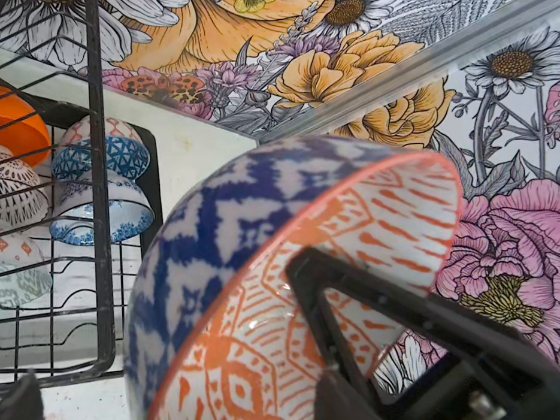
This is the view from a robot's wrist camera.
Prompt: Would you say the surface at (106, 413) or the surface at (316, 221) is farther from the camera? Return JSON.
Response: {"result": "surface at (106, 413)"}

Prompt: How far into the scene is the surface at (57, 6), counting from the camera (cm)? A rough figure will do. Return JSON.
Response: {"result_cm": 43}

Prompt: Find which of the surface at (58, 405) and the surface at (469, 337) lies farther from the camera. Return JSON.
Response: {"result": "surface at (58, 405)"}

Prompt: how far away is the surface at (394, 301) from the camera in this shot
In cm, please. A rough figure will do. Return JSON.
Response: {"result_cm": 16}

Prompt: Estimate how far from the lens the surface at (492, 268) is. In cm, please. A rough figure will do. Return JSON.
Response: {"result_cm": 69}

Prompt: If you stretched a string from the surface at (57, 6) straight to the surface at (394, 301), how long would it be (cm)? A rough figure will do. Return JSON.
Response: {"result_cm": 48}

Prompt: Measure how far the surface at (492, 268) and the surface at (58, 405) are from each other. In cm, please. A rough figure will do. Return JSON.
Response: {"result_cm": 61}

